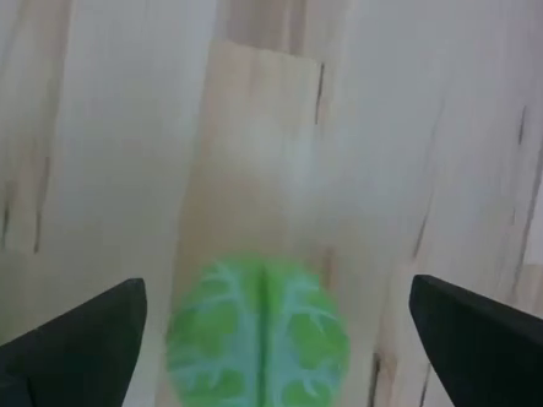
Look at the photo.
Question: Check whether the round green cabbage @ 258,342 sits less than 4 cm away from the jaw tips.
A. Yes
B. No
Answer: A

